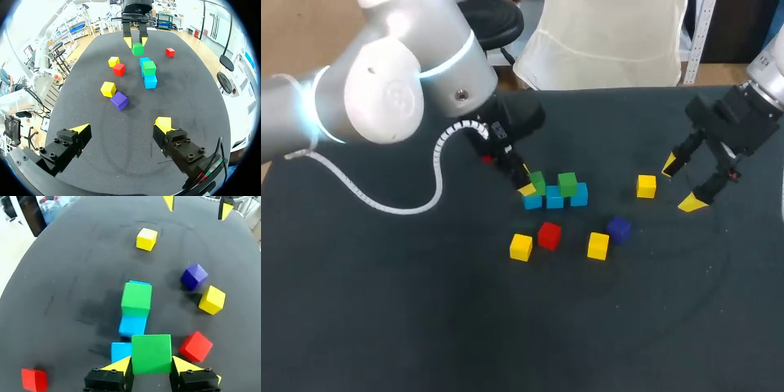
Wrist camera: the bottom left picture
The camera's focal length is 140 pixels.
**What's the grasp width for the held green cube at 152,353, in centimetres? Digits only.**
3.0

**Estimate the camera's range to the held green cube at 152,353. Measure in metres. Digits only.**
0.099

